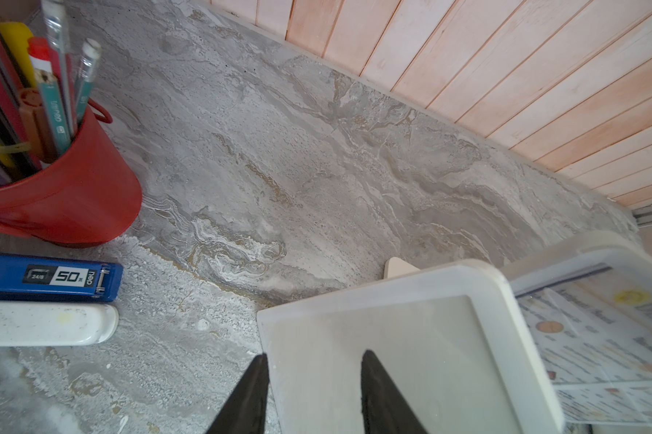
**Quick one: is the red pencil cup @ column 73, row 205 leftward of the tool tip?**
Yep.

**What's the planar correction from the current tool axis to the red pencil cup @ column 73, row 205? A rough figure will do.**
Left: 16 cm and up: 2 cm.

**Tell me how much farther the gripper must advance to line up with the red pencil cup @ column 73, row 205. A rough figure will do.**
Around 9 cm.

